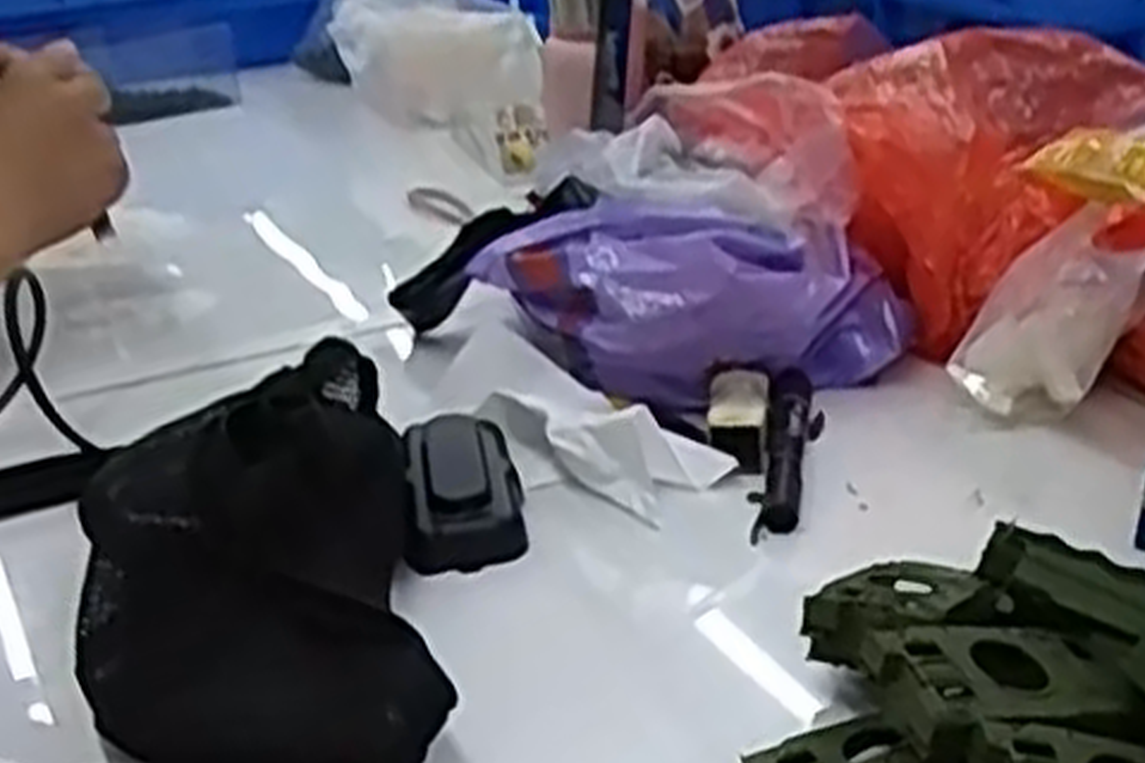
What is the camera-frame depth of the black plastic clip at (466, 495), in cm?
63.5
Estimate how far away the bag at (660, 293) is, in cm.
72.6
